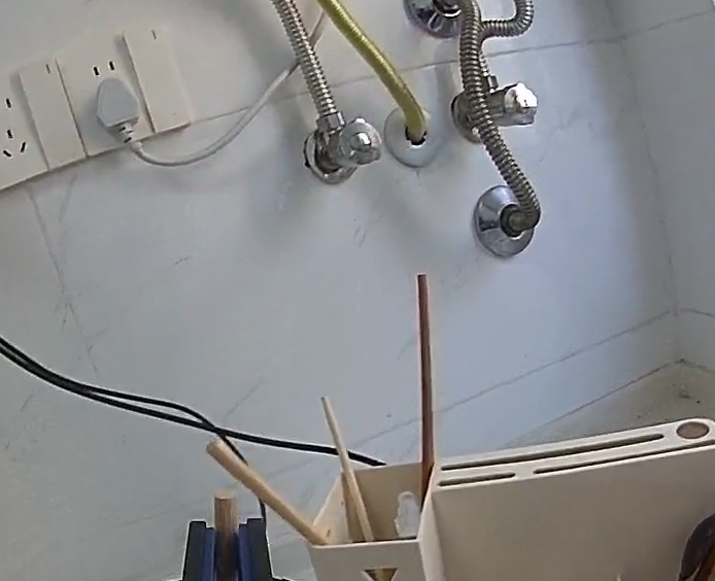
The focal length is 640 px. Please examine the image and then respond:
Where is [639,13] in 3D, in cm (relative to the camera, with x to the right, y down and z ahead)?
(30.7, -29.4, 57.5)

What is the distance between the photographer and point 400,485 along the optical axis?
342mm

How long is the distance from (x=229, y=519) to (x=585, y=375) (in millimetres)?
584

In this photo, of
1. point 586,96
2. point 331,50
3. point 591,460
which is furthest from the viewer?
point 586,96

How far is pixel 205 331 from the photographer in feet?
1.642

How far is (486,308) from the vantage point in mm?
585

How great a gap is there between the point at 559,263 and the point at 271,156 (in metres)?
0.298

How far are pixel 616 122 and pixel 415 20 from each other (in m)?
0.242

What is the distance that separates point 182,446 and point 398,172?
297 mm

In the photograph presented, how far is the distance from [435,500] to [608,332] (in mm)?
411

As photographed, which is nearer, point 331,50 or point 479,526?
point 479,526

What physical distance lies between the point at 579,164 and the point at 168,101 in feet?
1.294

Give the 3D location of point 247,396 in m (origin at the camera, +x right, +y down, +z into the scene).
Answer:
(-0.091, 0.088, 0.517)

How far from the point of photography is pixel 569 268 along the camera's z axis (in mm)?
613

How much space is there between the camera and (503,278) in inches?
23.14

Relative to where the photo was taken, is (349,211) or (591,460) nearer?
(591,460)

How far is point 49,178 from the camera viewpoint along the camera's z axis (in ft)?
1.468

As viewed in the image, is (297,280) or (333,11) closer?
(333,11)

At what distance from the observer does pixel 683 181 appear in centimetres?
60.8

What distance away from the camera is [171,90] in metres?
0.464

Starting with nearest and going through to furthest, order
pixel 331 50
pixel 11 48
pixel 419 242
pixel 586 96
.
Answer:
pixel 11 48
pixel 331 50
pixel 419 242
pixel 586 96

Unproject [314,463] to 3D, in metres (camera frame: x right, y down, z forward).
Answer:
(-0.036, 0.151, 0.543)

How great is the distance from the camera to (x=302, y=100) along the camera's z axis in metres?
0.509
